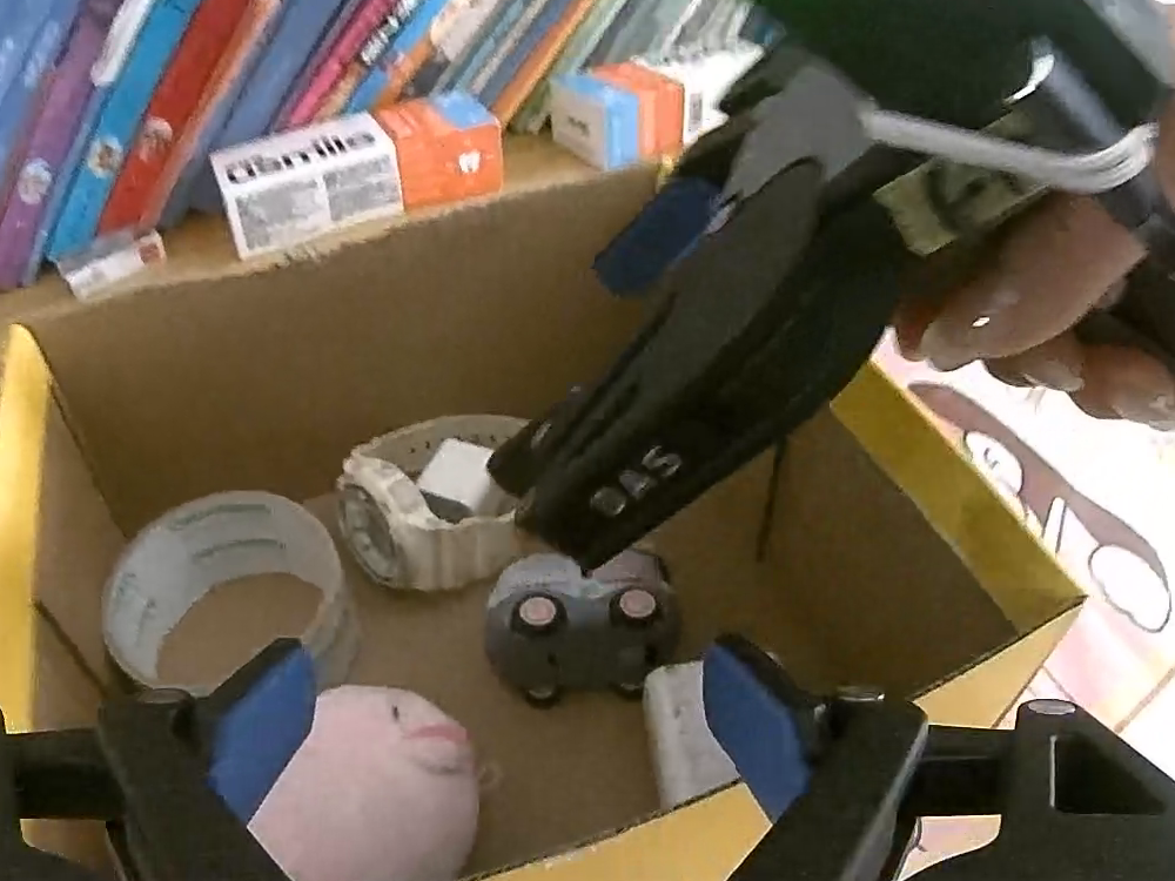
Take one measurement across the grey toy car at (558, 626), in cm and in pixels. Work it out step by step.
Actual size ≈ 6.0 cm
Edge pixels: (483, 638), (679, 609)
Size in pixels = √((679 - 483)² + (638 - 609)²) = 198 px
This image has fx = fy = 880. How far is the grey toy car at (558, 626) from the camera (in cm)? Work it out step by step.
Depth = focal length × actual size / size in pixels = 880 × 6.0 / 198 = 26.7 cm
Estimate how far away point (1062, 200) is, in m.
0.106
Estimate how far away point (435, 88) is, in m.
0.467
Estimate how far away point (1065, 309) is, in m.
0.118
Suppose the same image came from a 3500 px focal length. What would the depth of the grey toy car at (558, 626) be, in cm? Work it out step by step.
Depth = focal length × actual size / size in pixels = 3500 × 6.0 / 198 = 106.1 cm
